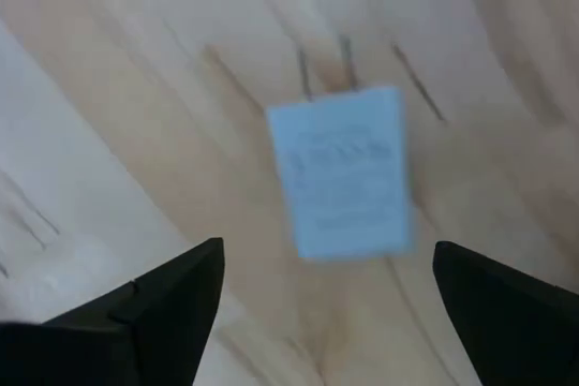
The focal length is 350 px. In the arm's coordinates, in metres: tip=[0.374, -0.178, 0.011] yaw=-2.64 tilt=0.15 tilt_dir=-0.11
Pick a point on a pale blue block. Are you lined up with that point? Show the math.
Pale blue block: pixel (346, 171)
Going straight down, the gripper lands at: (332, 254)
Error right in the image ≈ 0.004 m
Error up in the image ≈ 0.028 m
Image right, in the arm's axes = (cos(yaw), sin(yaw)) = (cos(-2.64), sin(-2.64)) = (-0.877, -0.481)
Image up, in the arm's axes = (-sin(yaw), cos(yaw)) = (0.481, -0.877)
Move = error right * image right + error up * image up = 0.004 * (-0.877, -0.481) + 0.028 * (0.481, -0.877) = (0.010, -0.026) m
New position = tip + move = (0.374, -0.178) + (0.010, -0.026) = (0.384, -0.204) m
Length of the move = sqrt(0.010^2 + (-0.026)^2) = 0.028 m
Lined up (within 0.02 m)? 0.028 >= 0.02, so no
